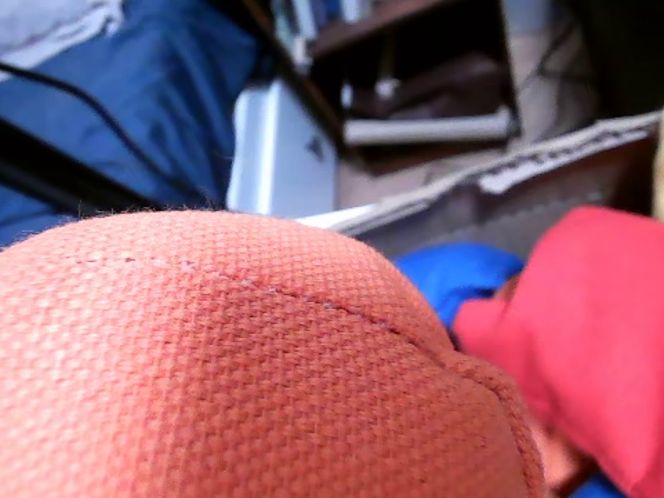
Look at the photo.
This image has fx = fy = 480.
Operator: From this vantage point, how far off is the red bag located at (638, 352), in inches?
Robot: about 4.0in
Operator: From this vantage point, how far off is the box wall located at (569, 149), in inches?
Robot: about 6.3in
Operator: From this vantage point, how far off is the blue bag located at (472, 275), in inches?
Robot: about 5.9in
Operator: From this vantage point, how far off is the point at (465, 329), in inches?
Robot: about 5.1in
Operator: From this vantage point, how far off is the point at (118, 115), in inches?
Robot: about 23.0in
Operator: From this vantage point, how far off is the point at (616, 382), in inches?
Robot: about 4.0in
